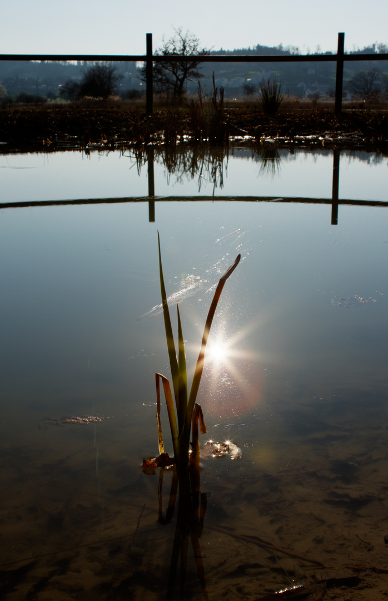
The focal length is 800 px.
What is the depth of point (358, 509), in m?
1.611
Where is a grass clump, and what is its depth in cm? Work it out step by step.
Position in the image: (180, 380)
Opposite edges: (158, 234), (178, 467)
Apparent size = sqrt((178 - 158)^2 + (467 - 234)^2) = 234 px
Physical size: about 50.5 cm
Depth = focal length * physical size / apparent size = 800 * 50.5 / 234 = 172.6 cm
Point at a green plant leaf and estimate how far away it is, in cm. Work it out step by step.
Position in the image: (202, 350)
Opposite edges: (183, 444), (238, 255)
Apparent size = sqrt((238 - 183)^2 + (444 - 255)^2) = 197 px
Physical size: about 42.5 cm
Depth = focal length * physical size / apparent size = 800 * 42.5 / 197 = 172.6 cm
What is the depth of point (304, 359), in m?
2.112
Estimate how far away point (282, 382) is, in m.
2.007
